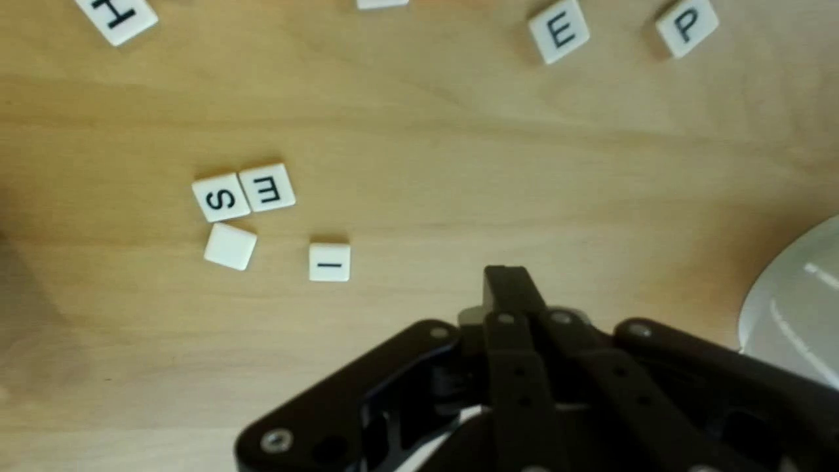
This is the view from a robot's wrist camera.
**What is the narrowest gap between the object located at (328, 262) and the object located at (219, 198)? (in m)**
0.03

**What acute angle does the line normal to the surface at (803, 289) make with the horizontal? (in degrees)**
28

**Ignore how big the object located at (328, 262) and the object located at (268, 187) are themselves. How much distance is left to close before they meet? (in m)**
0.02

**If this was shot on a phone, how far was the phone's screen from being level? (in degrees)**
31

